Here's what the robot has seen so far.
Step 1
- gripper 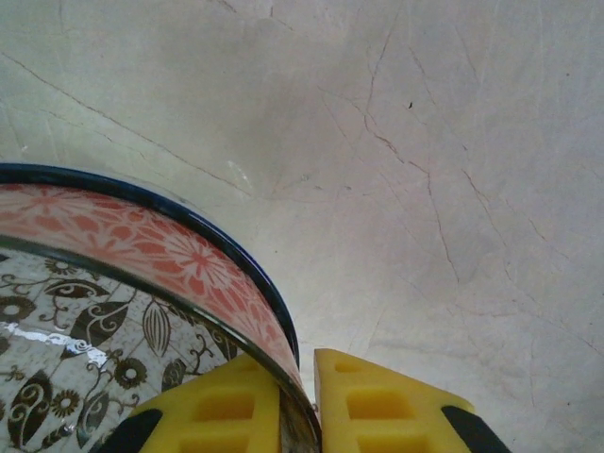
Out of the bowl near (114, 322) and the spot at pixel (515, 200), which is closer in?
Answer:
The bowl near (114, 322).
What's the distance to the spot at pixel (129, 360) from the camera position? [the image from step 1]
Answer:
12.8cm.
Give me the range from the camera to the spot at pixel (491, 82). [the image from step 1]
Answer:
13.4cm.
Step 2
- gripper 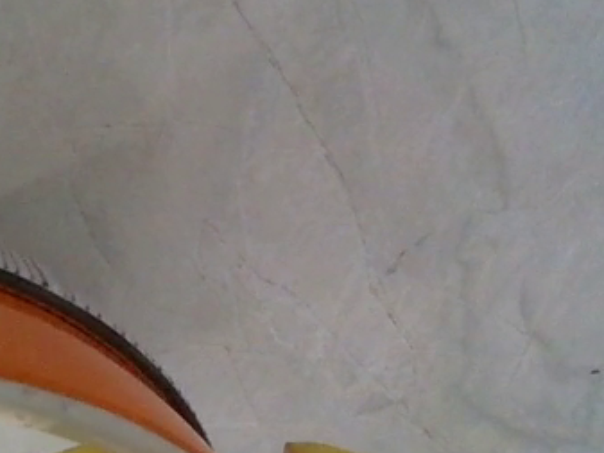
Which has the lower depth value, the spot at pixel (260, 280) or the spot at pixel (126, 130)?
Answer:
The spot at pixel (126, 130).
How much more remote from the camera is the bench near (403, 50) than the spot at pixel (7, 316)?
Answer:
9.6cm.
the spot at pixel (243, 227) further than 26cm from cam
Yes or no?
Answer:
No.
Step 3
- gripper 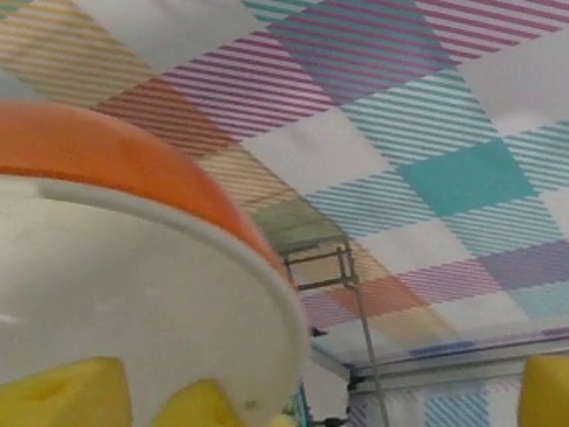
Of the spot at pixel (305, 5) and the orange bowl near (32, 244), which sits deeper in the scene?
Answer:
The spot at pixel (305, 5).
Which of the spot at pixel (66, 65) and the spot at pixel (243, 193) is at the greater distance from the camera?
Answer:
The spot at pixel (243, 193).
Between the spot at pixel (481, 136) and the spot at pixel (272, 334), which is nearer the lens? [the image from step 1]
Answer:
The spot at pixel (272, 334).
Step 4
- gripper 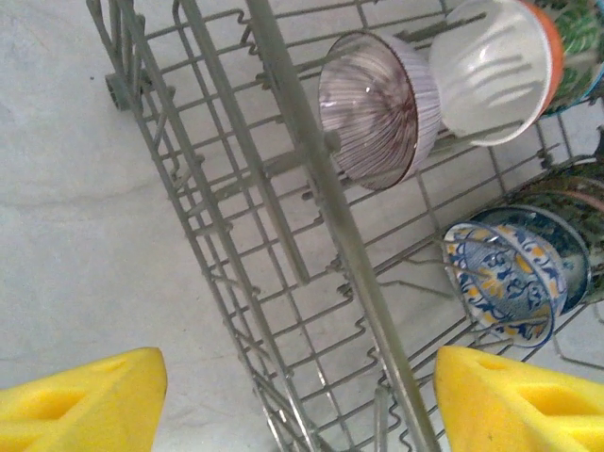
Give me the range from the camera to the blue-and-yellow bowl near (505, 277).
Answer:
31.6cm.
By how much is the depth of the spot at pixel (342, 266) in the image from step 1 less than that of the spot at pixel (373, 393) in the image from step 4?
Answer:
19.7cm.
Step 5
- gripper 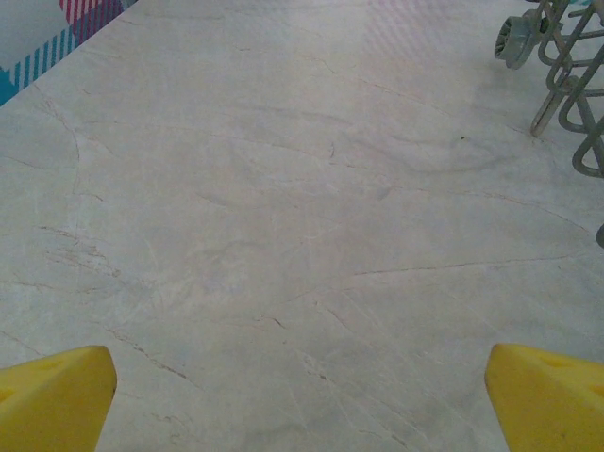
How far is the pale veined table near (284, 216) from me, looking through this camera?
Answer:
18.4cm.
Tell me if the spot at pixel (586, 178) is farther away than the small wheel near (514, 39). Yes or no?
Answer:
No.
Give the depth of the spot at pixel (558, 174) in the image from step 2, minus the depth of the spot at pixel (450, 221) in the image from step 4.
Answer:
-19.9cm.
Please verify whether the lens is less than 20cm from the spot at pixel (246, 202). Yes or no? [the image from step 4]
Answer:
No.
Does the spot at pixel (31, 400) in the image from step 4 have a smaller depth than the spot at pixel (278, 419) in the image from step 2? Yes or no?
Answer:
Yes.
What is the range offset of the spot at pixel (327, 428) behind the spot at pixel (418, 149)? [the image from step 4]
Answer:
9.0cm.
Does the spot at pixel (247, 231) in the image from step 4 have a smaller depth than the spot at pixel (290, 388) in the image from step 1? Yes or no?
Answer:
No.
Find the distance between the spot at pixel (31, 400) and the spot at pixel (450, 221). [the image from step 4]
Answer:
38.0cm.
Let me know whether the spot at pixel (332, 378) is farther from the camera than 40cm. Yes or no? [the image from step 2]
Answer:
No.
